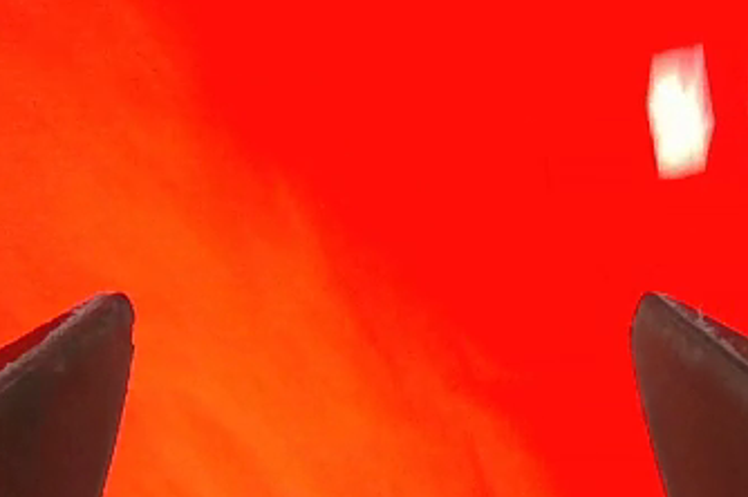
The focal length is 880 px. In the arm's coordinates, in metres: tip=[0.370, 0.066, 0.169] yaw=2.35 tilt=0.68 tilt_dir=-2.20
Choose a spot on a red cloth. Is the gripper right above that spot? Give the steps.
Red cloth: pixel (242, 1)
Going straight down, the gripper lands at: (444, 167)
Offset right in the image ≈ -0.068 m
Offset up in the image ≈ 0.057 m
Image right, in the arm's axes = (cos(yaw), sin(yaw)) = (cos(2.35), sin(2.35)) = (-0.703, 0.711)
Image up, in the arm's axes = (-sin(yaw), cos(yaw)) = (-0.711, -0.703)
Move = offset right · image right + offset up · image up = -0.068 · (-0.703, 0.711) + 0.057 · (-0.711, -0.703) = (0.007, -0.088) m
Goal = tip + move = (0.370, 0.066) + (0.007, -0.088) = (0.377, -0.022) m
Distance to move = √(0.007² + (-0.088)²) = 0.088 m
Lined up (within 0.02 m)? 0.088 ≥ 0.02, so no
